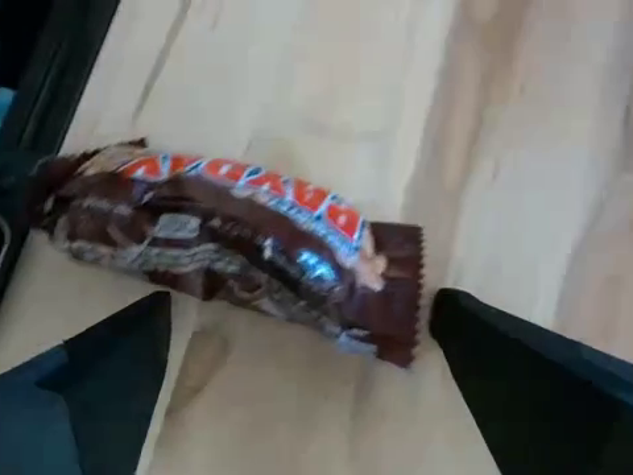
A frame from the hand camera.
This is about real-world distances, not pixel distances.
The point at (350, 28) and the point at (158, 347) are 92 mm apart.
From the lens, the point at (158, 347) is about 92 mm away.
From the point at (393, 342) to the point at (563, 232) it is 52 mm.
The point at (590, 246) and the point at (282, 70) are 86 mm apart.
